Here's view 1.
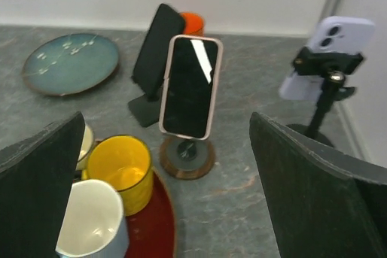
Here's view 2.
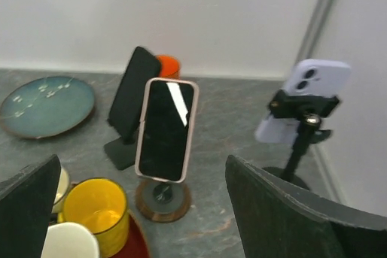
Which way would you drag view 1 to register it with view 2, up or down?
Down.
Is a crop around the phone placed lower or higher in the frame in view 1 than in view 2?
Higher.
